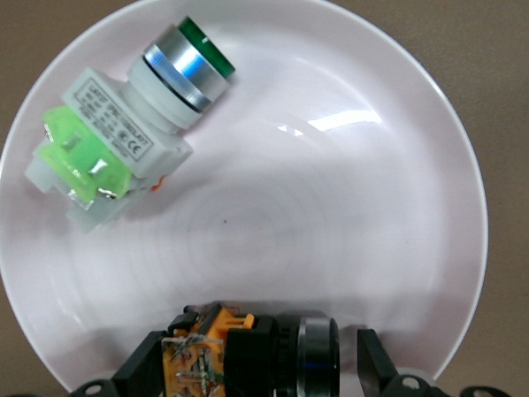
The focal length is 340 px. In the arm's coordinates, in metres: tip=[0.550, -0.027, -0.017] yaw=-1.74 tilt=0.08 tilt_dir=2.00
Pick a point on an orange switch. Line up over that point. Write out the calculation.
Orange switch: at (252, 367)
Going straight down, the gripper lands at: (262, 338)
Gap right in the image ≈ 0.001 m
Gap up in the image ≈ 0.009 m (measured parallel to the ground, though from here the point appears below the landing spot)
Image right, in the arm's axes = (cos(yaw), sin(yaw)) = (cos(-1.74), sin(-1.74)) = (-0.168, -0.986)
Image up, in the arm's axes = (-sin(yaw), cos(yaw)) = (0.986, -0.168)
Move = gap right × image right + gap up × image up = 0.001 × (-0.168, -0.986) + 0.009 × (0.986, -0.168) = (0.009, -0.002) m
Goal = tip + move = (0.550, -0.027) + (0.009, -0.002) = (0.559, -0.029) m
Distance to move = √(0.009² + (-0.002)²) = 0.009 m
Lined up before moving (within 0.02 m)? 0.009 < 0.02, so yes
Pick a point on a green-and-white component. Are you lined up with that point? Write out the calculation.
Green-and-white component: at (124, 141)
Going straight down, the gripper lands at: (262, 338)
Gap right in the image ≈ -0.038 m
Gap up in the image ≈ 0.091 m
Image right, in the arm's axes = (cos(yaw), sin(yaw)) = (cos(-1.74), sin(-1.74)) = (-0.168, -0.986)
Image up, in the arm's axes = (-sin(yaw), cos(yaw)) = (0.986, -0.168)
Move = gap right × image right + gap up × image up = -0.038 × (-0.168, -0.986) + 0.091 × (0.986, -0.168) = (0.096, 0.022) m
Goal = tip + move = (0.550, -0.027) + (0.096, 0.022) = (0.646, -0.005) m
Distance to move = √(0.096² + 0.022²) = 0.098 m
Lined up (within 0.02 m)? 0.098 ≥ 0.02, so no
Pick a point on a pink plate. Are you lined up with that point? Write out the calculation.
Pink plate: at (416, 221)
Going straight down, the gripper lands at: (262, 338)
Gap right in the image ≈ 0.066 m
Gap up in the image ≈ 0.059 m
Image right, in the arm's axes = (cos(yaw), sin(yaw)) = (cos(-1.74), sin(-1.74)) = (-0.168, -0.986)
Image up, in the arm's axes = (-sin(yaw), cos(yaw)) = (0.986, -0.168)
Move = gap right × image right + gap up × image up = 0.066 × (-0.168, -0.986) + 0.059 × (0.986, -0.168) = (0.047, -0.075) m
Goal = tip + move = (0.550, -0.027) + (0.047, -0.075) = (0.597, -0.102) m
Distance to move = √(0.047² + (-0.075)²) = 0.089 m
Lined up (within 0.02 m)? 0.089 ≥ 0.02, so no
